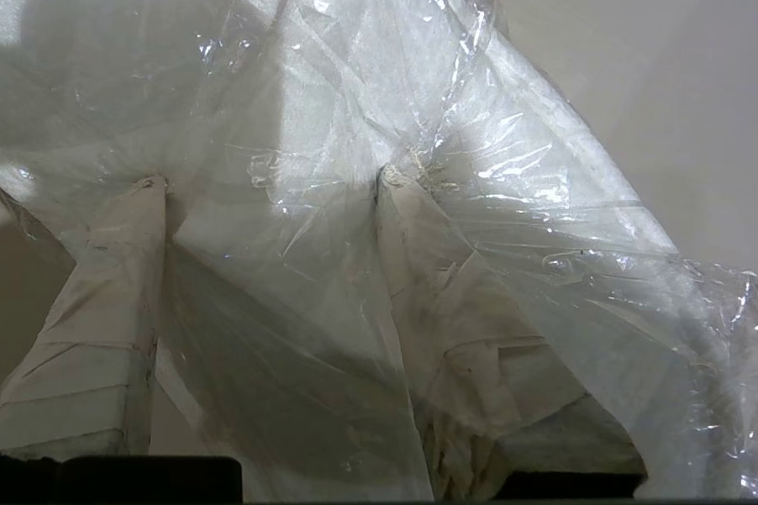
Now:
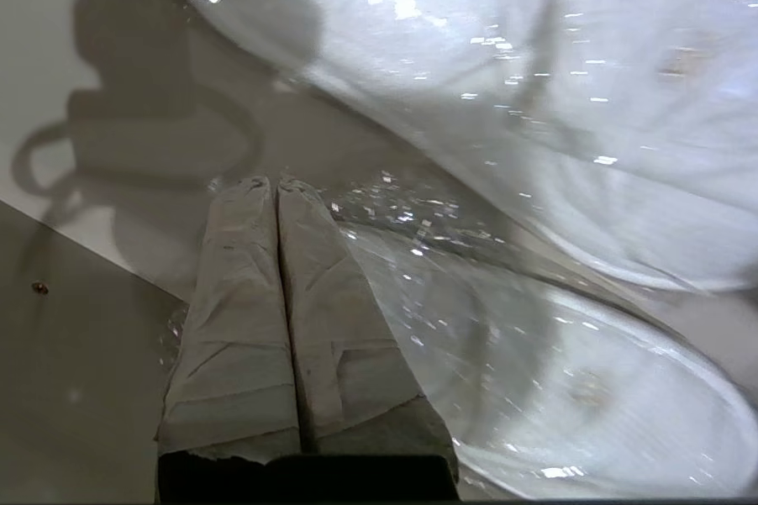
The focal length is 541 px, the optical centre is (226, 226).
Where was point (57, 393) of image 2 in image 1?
out of view
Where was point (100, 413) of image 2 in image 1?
out of view
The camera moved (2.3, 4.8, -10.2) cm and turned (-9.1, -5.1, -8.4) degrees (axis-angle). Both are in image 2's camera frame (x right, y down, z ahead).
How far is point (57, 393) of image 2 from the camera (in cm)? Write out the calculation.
Match in image 1: out of view, so can't triangulate
Estimated depth ~ 19.2 cm
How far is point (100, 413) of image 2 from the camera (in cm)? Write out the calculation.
Match in image 1: out of view, so can't triangulate
Estimated depth ~ 19.6 cm
